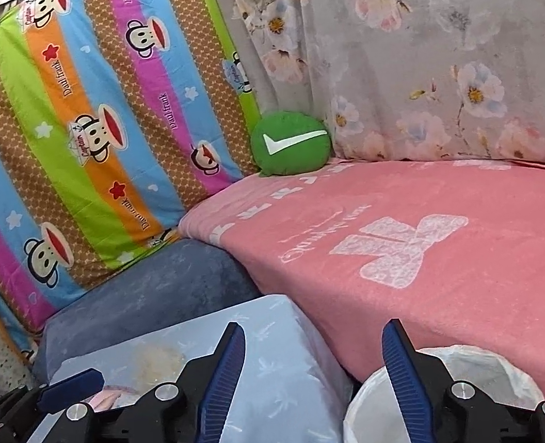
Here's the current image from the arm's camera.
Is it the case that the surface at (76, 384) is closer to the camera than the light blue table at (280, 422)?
yes

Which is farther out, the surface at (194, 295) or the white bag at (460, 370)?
surface at (194, 295)

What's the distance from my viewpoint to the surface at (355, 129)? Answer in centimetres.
121.2

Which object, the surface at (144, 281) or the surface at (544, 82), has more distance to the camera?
surface at (144, 281)

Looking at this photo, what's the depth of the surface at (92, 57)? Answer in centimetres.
91.3

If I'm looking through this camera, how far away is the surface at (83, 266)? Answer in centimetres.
103.9

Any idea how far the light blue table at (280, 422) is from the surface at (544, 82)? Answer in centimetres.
97.0

